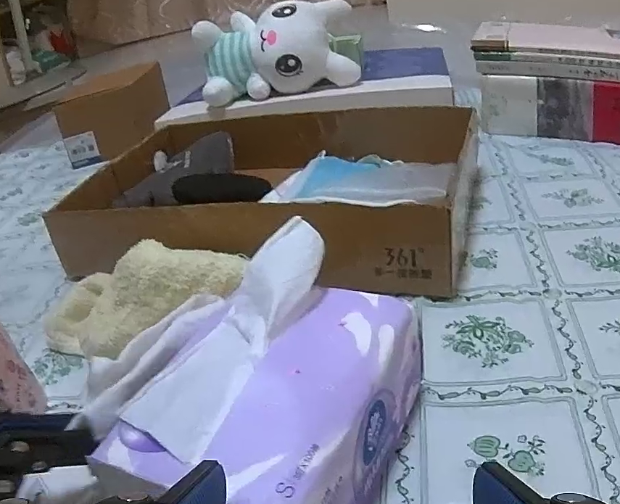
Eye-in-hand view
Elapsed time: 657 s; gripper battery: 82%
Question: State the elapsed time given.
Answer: 657 s

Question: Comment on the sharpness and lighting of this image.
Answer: The image is a little soft and grainy, with fairly even indoor lighting.

Question: Depth order question: does the purple tissue pack @ (x=279, y=406) come after the yellow towel @ (x=156, y=290) going away from the camera? Return a boolean.
Answer: false

Question: How far is the surface at (x=35, y=133) from me, looking through this camera?
Answer: About 99.7 centimetres.

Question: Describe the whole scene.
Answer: A purple tissue pack with a tissue sticking out sits in front of a pale yellow towel and an open cardboard box holding a few items. Behind the box are a white plush toy on another box, a smaller brown box and a stack of books. Everything rests on a pale cloth with a green leafy pattern.

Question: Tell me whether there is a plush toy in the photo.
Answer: Yes, there is a plush toy lying near the back of the scene.

Question: Judging from the image, how far is the purple tissue pack @ (x=279, y=406) from the yellow towel @ (x=156, y=290)?
Answer: Around 14.2 centimetres, point to point.

